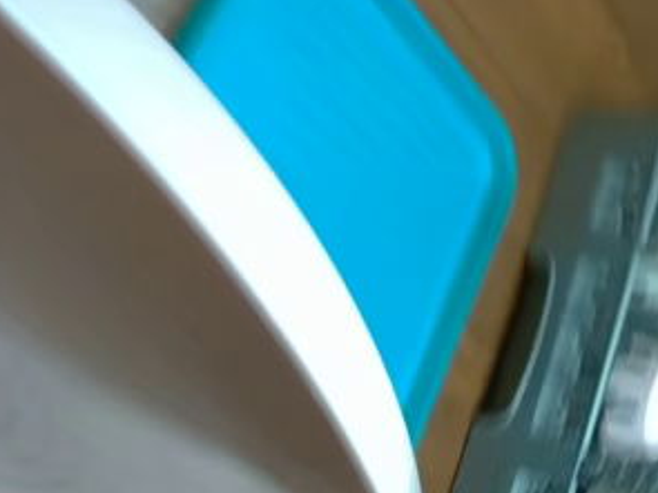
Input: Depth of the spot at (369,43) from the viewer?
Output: 19.1 inches
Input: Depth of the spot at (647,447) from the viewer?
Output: 26.6 inches
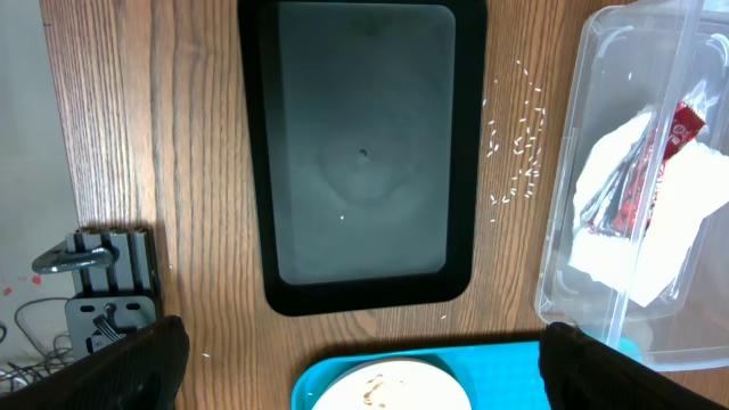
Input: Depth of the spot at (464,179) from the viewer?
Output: 14.1 inches
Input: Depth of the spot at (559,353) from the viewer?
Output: 3.4 inches
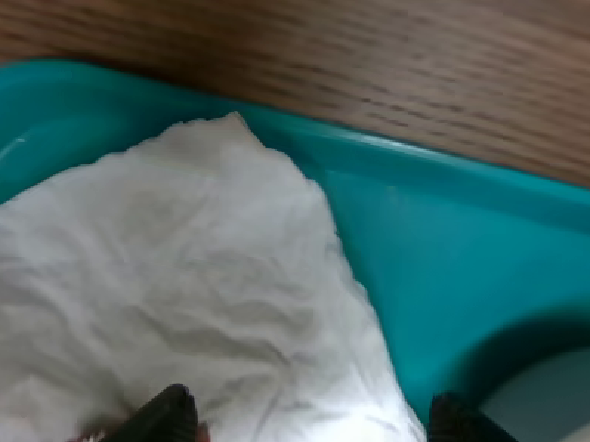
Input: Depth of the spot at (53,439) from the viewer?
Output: 5.8 inches
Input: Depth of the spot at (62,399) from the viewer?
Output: 5.8 inches
